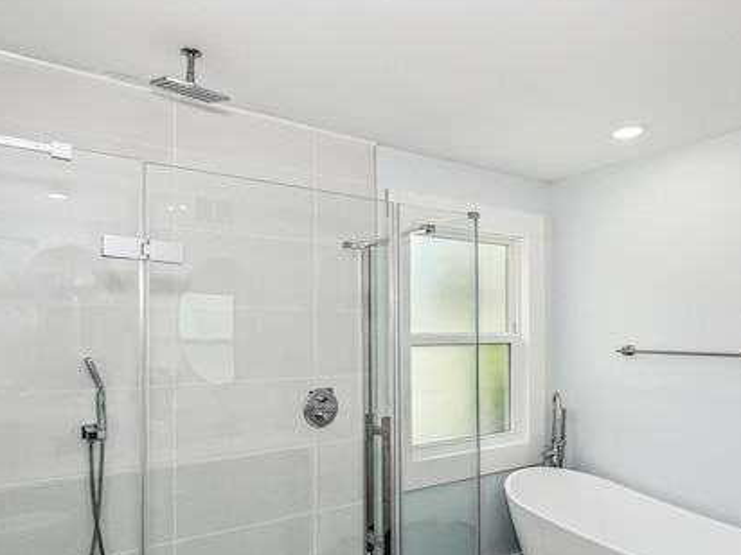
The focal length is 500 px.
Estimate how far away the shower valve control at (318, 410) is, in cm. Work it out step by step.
Edges: (320, 387), (320, 428)
Actual span ≈ 16.4 cm
Span in the image = 428 - 387 = 41 px
Distance = focal length · actual span / span in the image = 500 · 16.4 / 41 = 200.0 cm
